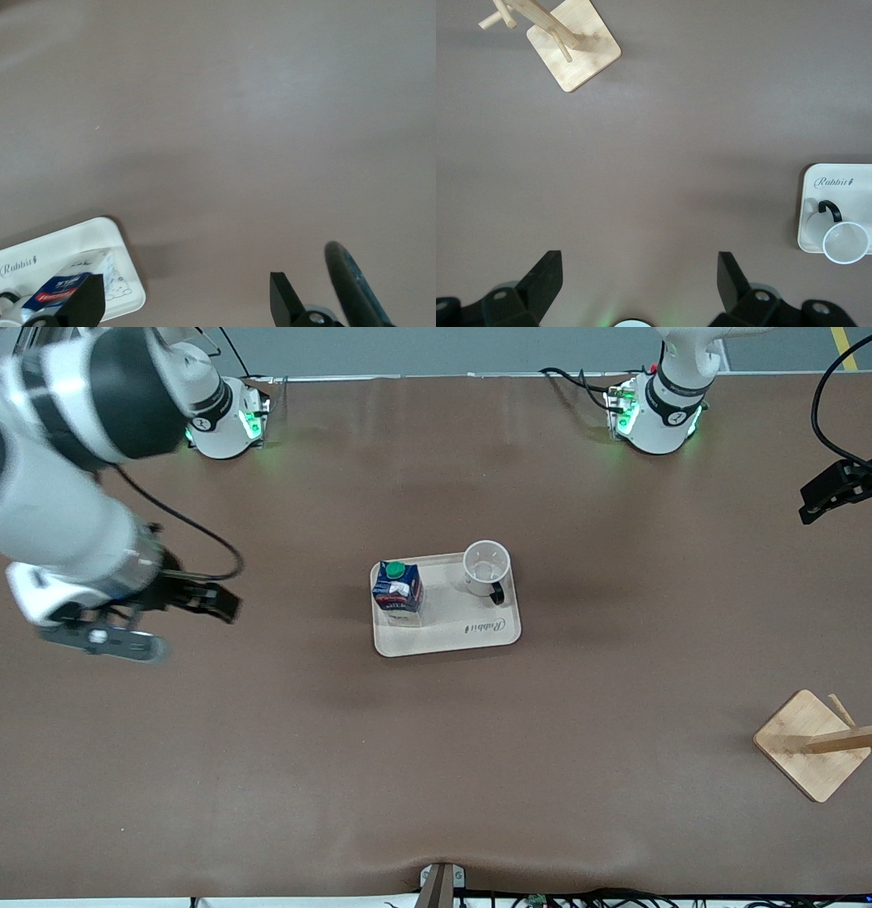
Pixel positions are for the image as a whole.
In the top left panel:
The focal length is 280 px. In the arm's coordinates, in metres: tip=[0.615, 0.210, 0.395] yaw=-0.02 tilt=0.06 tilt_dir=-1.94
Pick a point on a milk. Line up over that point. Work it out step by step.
Milk: at (66, 286)
Spot straight below the gripper: (202, 170)
Error right in the image: about -0.210 m
Error up in the image: about -0.156 m
Image right, in the arm's axes = (cos(yaw), sin(yaw)) = (cos(-0.02), sin(-0.02)) = (1.000, -0.020)
Image up, in the arm's axes = (-sin(yaw), cos(yaw)) = (0.020, 1.000)
Move = error right * image right + error up * image up = -0.210 * (1.000, -0.020) + (-0.156) * (0.020, 1.000) = (-0.213, -0.152) m
Target = tip + move = (0.615, 0.210) + (-0.213, -0.152) = (0.402, 0.058) m
Distance to move = sqrt((-0.213)^2 + (-0.152)^2) = 0.262 m
Already lined up (within 0.02 m)? 0.262 >= 0.02, so no
